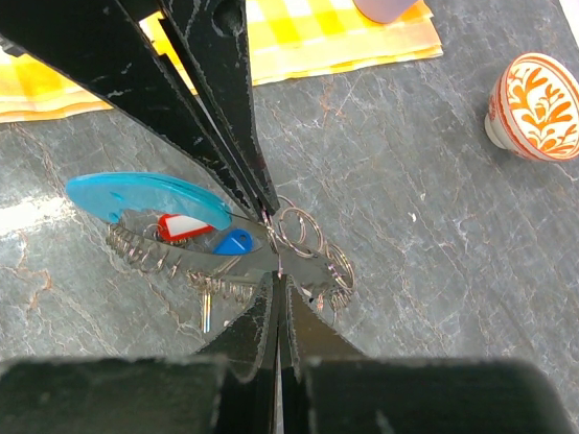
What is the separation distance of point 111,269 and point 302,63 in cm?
24.5

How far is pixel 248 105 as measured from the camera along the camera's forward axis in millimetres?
113

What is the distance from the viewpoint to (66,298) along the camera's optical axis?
0.277m

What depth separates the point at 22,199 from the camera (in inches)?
11.05

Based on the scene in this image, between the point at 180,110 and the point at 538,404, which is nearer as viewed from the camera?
the point at 538,404

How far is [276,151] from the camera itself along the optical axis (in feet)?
1.170

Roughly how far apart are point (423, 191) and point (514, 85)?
16.8 centimetres

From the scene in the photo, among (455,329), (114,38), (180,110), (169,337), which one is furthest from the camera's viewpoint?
(455,329)

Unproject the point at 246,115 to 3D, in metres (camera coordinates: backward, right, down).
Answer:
(-0.115, -0.012, -0.029)

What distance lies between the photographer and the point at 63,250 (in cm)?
28.2

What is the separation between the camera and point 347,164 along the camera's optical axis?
1.243ft

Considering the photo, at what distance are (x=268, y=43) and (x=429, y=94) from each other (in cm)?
18.0

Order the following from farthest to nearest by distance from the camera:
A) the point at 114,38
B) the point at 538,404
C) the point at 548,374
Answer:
the point at 548,374 > the point at 114,38 > the point at 538,404

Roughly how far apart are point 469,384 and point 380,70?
1.392ft

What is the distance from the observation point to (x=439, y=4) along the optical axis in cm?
46.8

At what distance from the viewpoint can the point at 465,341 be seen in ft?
1.255

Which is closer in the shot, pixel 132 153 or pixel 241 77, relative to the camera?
pixel 241 77

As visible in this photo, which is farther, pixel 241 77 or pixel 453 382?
pixel 241 77

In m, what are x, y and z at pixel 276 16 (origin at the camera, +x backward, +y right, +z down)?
(-0.381, -0.012, -0.186)

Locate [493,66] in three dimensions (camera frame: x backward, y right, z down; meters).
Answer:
(-0.478, 0.238, -0.176)

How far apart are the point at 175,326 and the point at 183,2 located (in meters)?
0.255

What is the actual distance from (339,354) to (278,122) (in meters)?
0.305

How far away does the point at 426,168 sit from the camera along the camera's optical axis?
0.410 m
